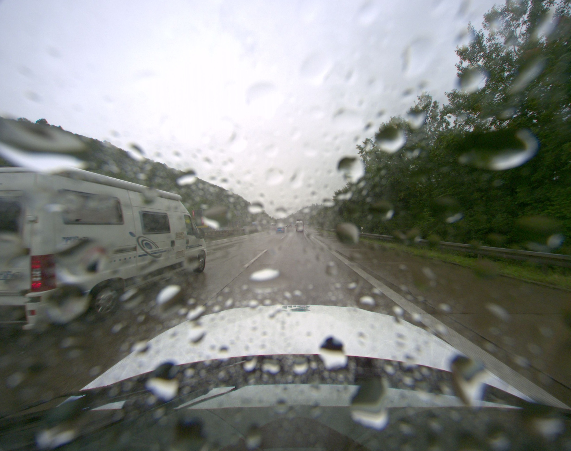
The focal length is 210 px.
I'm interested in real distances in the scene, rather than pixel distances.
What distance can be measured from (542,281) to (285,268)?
6.51 metres

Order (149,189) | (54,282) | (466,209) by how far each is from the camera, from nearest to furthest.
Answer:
(54,282)
(149,189)
(466,209)

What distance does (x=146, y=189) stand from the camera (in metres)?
4.79

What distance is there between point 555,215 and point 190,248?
42.9ft

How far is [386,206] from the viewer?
22660 millimetres

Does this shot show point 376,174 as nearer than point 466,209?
No

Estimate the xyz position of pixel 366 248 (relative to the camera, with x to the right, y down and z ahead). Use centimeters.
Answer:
(466, 147, 1290)

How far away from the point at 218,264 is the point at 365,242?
518 inches

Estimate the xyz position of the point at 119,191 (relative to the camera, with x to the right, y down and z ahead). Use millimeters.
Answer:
(-3213, -606, 4028)

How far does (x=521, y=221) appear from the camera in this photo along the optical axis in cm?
904

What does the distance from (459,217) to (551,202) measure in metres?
5.58

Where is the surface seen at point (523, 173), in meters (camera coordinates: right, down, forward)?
(11.55, -2.48, 10.56)

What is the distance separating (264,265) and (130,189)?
482 cm

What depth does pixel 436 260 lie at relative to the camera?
8.59m

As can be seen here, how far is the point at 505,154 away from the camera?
36.2 feet

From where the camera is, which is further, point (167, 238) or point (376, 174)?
point (376, 174)

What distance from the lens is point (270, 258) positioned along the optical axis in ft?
32.5

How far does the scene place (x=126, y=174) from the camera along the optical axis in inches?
160

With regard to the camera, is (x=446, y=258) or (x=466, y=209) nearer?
(x=446, y=258)

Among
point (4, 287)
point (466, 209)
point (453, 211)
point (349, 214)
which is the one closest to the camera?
point (4, 287)

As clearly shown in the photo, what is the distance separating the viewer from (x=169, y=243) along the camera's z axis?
542 cm

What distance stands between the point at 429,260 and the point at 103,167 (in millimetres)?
10921

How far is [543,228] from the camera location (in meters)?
8.73
